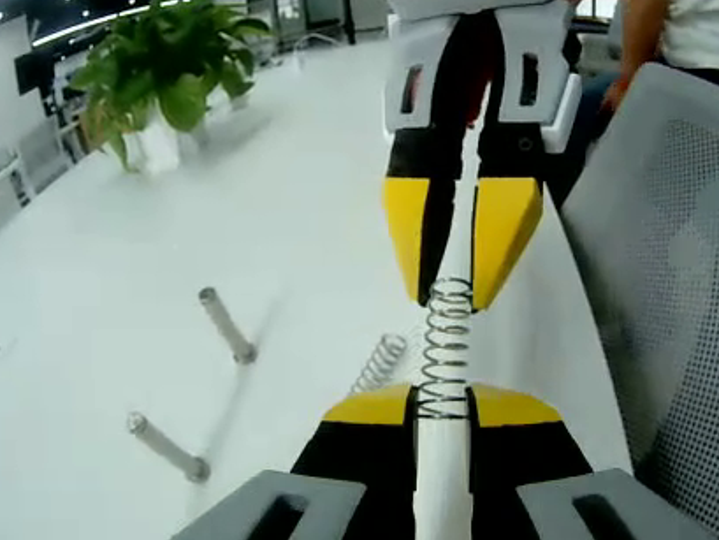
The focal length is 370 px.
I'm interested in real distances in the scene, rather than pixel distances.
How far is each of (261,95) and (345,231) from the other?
2.473 ft

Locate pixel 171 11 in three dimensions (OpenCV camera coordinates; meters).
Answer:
(-0.305, -0.360, 0.404)

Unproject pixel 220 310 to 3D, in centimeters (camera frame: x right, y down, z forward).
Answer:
(-8.3, 2.5, 21.1)

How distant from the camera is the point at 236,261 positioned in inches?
12.96

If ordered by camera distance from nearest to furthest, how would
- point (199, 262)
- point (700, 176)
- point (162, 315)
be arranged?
point (700, 176) → point (162, 315) → point (199, 262)

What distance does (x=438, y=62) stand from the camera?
14.0 centimetres

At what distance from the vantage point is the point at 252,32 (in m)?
0.498

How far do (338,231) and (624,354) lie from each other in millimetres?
252

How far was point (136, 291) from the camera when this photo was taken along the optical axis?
32.4 centimetres

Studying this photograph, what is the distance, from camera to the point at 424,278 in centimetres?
14.0

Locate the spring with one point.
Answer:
(445, 336)

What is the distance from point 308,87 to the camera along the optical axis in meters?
0.872

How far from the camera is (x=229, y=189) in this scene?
45.5 cm

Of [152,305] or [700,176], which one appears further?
[152,305]

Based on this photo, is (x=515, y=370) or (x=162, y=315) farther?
(x=162, y=315)

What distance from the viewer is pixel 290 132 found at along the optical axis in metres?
0.585

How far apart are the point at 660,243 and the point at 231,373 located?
29.1 centimetres

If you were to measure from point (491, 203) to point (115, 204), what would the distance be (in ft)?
1.979
